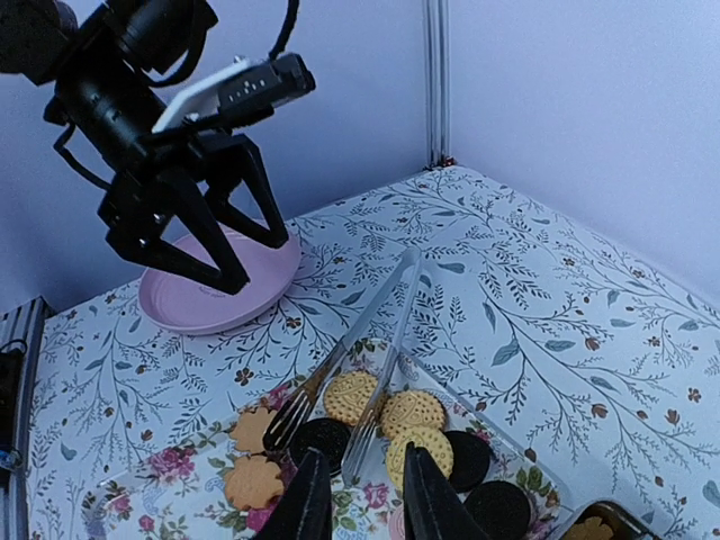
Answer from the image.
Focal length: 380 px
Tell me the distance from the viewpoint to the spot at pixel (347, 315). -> In camera coordinates, the spot at pixel (347, 315) has a depth of 37.5 centimetres.
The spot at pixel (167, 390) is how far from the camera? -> The spot at pixel (167, 390) sits 31.0 centimetres from the camera.
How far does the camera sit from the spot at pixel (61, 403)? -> The spot at pixel (61, 403) lies at roughly 29.5 centimetres from the camera.
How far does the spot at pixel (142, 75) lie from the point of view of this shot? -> Along the camera's viewing axis, the spot at pixel (142, 75) is 21.3 centimetres out.
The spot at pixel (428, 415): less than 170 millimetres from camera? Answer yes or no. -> no
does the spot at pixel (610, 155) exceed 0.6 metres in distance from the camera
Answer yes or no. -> no
